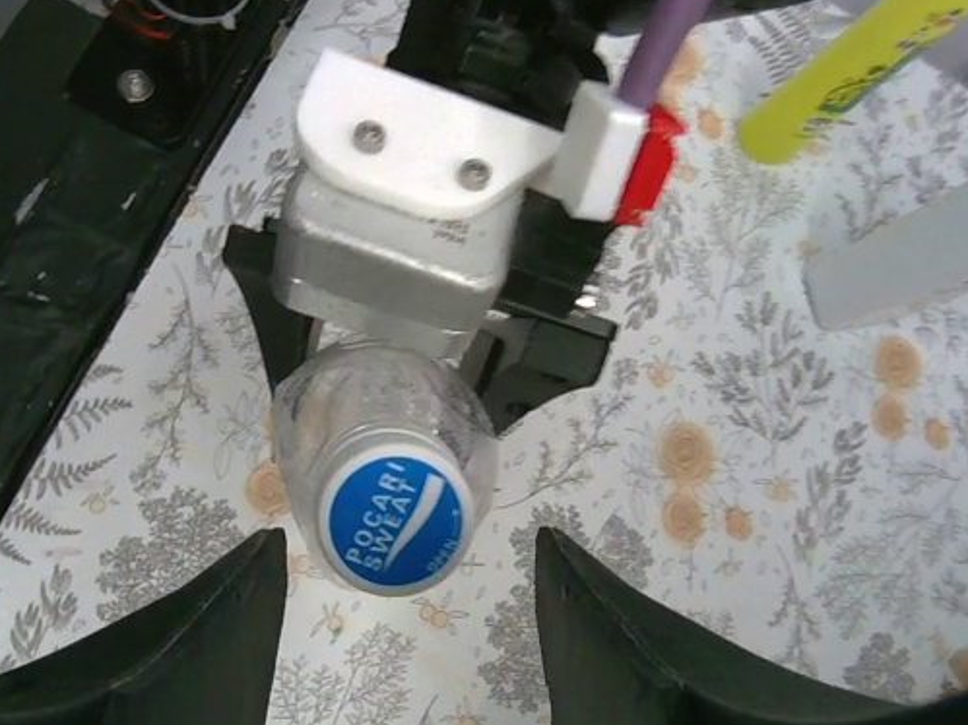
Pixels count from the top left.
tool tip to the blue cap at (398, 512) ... 0.7 in
